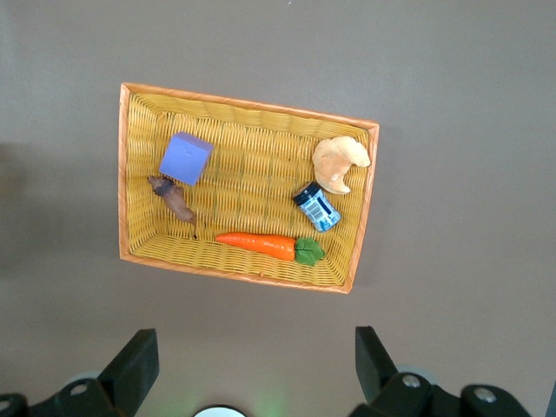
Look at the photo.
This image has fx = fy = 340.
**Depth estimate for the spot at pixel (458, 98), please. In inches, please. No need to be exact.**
Roughly 22 in

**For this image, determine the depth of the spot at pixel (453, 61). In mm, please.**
Roughly 542 mm

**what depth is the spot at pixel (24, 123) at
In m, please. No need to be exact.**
Roughly 0.57 m

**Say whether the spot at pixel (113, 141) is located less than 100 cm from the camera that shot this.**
Yes

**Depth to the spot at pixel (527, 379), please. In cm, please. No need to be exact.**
Roughly 66 cm

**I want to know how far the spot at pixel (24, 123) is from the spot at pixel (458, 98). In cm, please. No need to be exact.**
Roughly 74 cm

